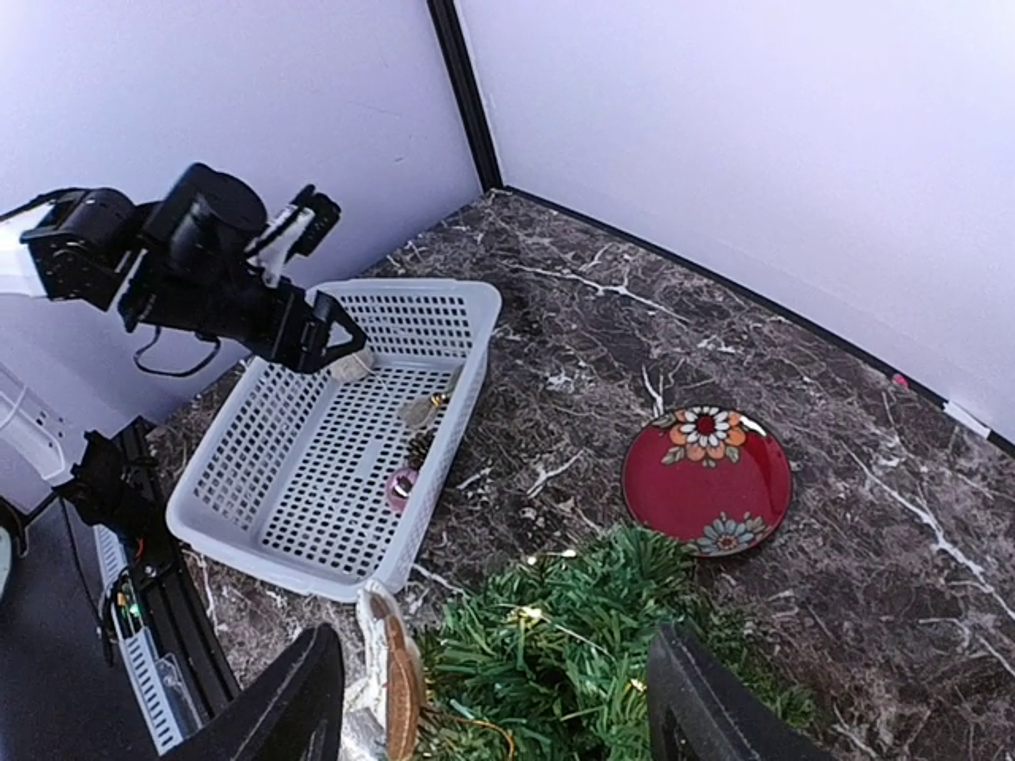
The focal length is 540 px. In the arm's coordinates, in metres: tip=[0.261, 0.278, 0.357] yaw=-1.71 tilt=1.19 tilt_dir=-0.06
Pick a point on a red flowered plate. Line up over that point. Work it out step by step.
Red flowered plate: at (706, 474)
Spot straight below the gripper: (552, 718)
Offset right in the image ≈ 0.131 m
Offset up in the image ≈ 0.229 m
Image right, in the arm's axes = (cos(yaw), sin(yaw)) = (cos(-1.71), sin(-1.71)) = (-0.139, -0.990)
Image up, in the arm's axes = (-sin(yaw), cos(yaw)) = (0.990, -0.139)
Move = offset right * image right + offset up * image up = 0.131 * (-0.139, -0.990) + 0.229 * (0.990, -0.139) = (0.209, -0.162) m
New position = tip + move = (0.261, 0.278) + (0.209, -0.162) = (0.470, 0.116) m
Length of the move = sqrt(0.209^2 + (-0.162)^2) = 0.264 m
Already lined up (within 0.02 m)? 0.264 >= 0.02, so no
